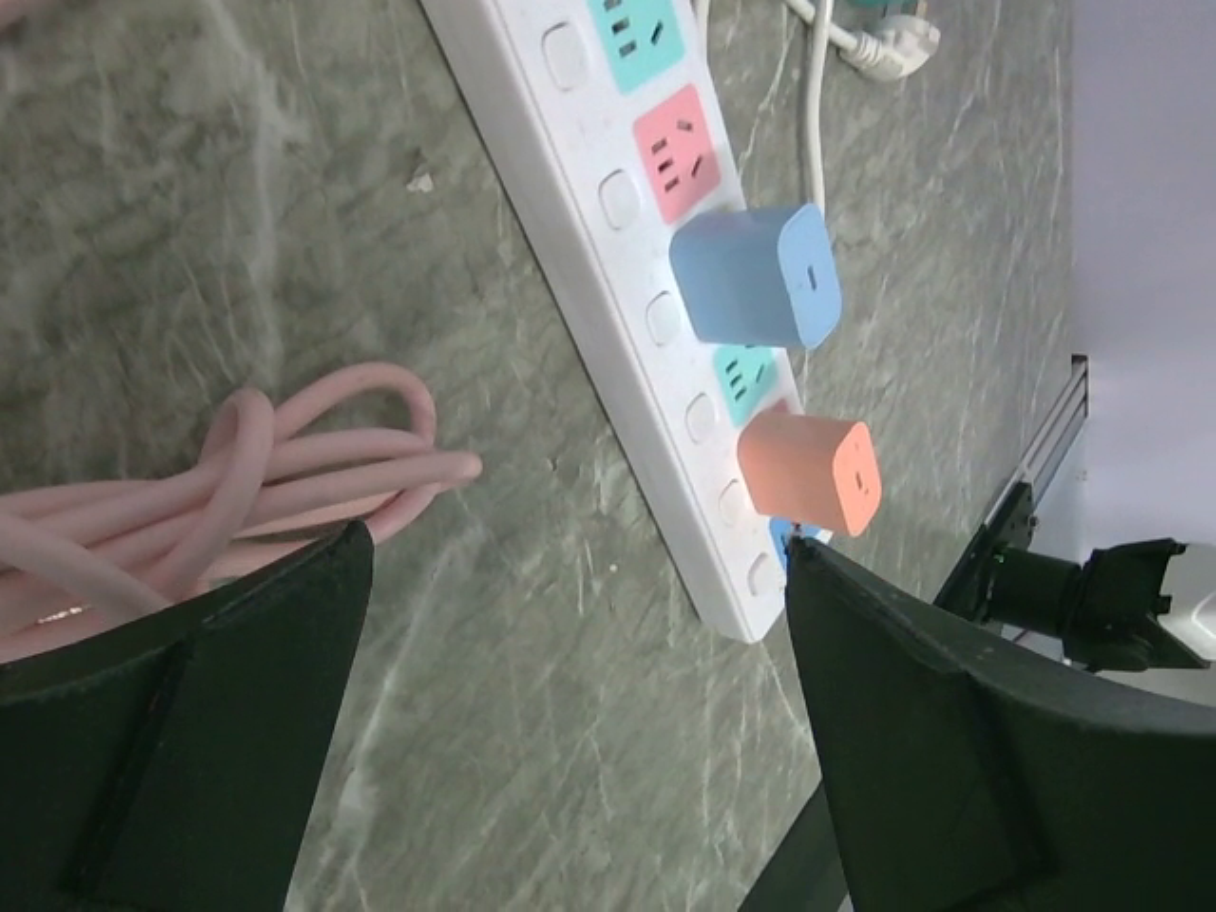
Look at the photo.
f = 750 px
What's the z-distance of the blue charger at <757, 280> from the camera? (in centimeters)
22.7 centimeters
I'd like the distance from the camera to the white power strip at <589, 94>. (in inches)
8.3 inches
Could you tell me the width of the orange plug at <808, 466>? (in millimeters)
54 millimeters
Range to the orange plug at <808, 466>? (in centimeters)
26.8 centimeters
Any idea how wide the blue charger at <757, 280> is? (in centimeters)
5.0 centimeters
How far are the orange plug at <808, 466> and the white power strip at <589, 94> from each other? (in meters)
0.143 meters
